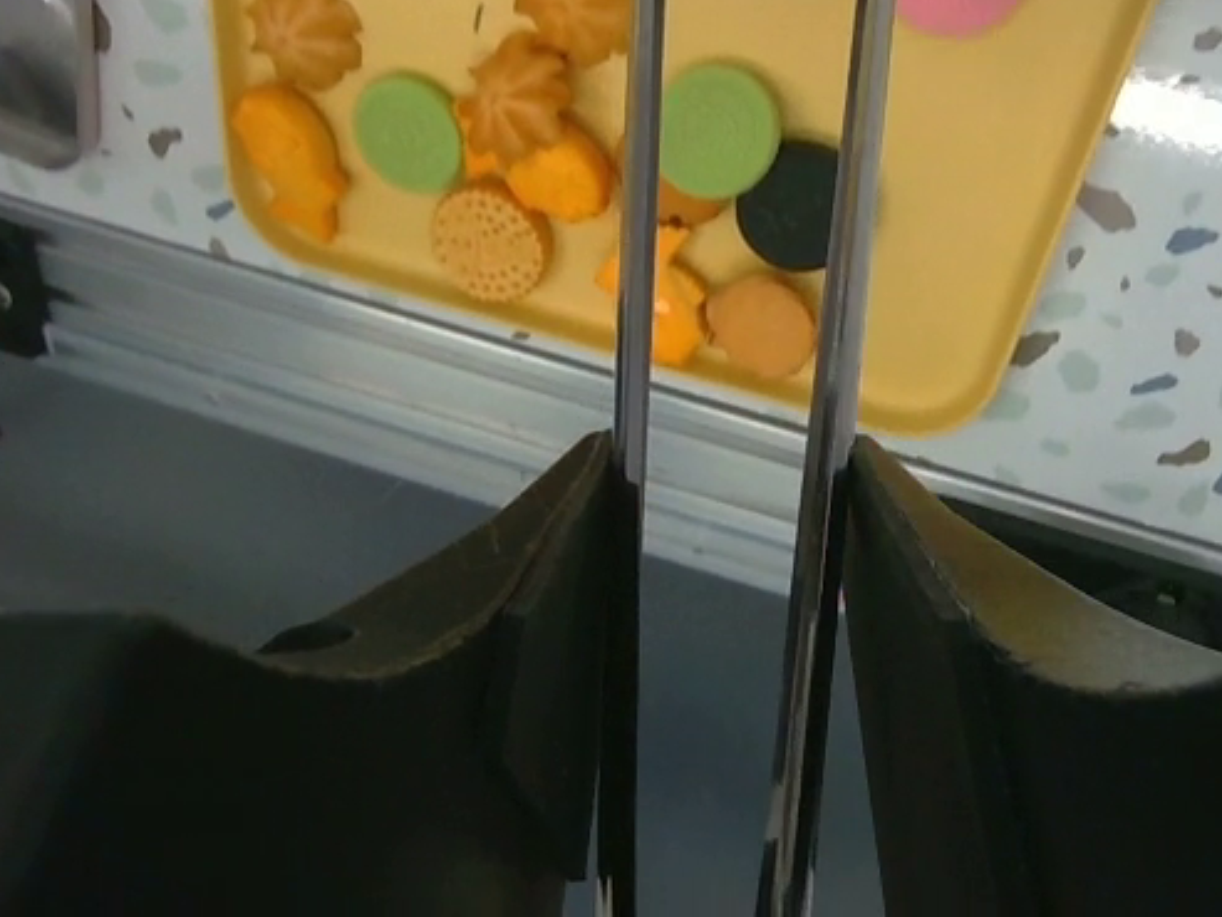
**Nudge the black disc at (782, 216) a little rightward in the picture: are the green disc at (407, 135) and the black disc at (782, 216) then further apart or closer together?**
further apart

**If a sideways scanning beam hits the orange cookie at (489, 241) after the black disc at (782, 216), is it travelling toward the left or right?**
left

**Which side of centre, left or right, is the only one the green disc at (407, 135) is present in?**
left

